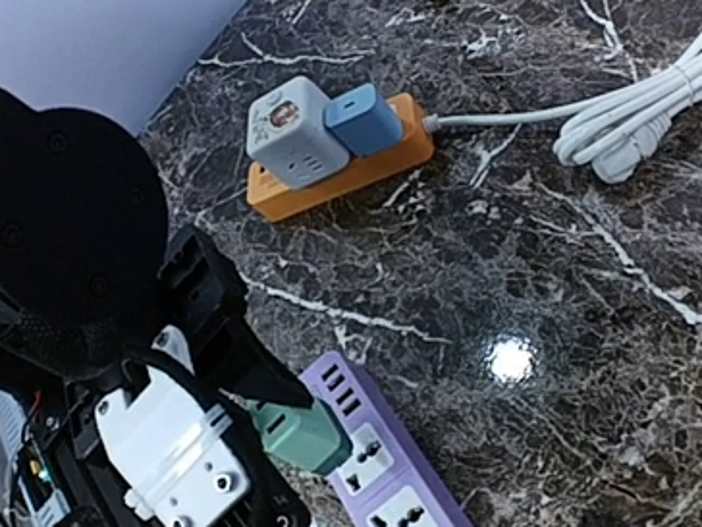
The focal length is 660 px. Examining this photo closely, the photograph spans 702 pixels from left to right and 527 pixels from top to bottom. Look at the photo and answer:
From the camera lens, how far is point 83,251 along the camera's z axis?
0.514 ft

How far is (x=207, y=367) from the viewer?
0.848 ft

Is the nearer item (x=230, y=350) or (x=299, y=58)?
(x=230, y=350)

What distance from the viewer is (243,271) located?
21.87 inches

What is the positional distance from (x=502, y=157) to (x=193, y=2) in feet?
1.753

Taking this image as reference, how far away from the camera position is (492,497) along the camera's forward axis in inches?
13.94

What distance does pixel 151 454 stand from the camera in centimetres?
22.4

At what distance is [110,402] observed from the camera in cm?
24.6

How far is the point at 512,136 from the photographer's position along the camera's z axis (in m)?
0.464

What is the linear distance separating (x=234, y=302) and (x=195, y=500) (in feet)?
0.257

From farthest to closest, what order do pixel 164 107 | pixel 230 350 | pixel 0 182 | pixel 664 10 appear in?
pixel 164 107, pixel 664 10, pixel 230 350, pixel 0 182

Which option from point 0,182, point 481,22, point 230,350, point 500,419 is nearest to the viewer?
point 0,182

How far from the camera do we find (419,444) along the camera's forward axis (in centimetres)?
39.4

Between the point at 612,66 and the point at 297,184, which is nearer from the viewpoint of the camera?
the point at 612,66

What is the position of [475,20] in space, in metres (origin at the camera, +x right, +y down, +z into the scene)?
(0.109, -0.209, 0.541)

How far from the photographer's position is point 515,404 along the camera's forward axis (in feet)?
1.224

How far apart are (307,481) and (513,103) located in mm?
309

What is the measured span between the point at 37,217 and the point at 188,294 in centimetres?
12.1

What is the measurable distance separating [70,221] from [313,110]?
1.077 ft

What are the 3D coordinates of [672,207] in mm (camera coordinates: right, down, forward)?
(195, -32, 370)

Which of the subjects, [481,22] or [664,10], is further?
[481,22]

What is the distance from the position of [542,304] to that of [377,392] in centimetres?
11.6

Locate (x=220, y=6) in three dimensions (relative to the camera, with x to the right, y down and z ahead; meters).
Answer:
(-0.174, -0.341, 0.826)
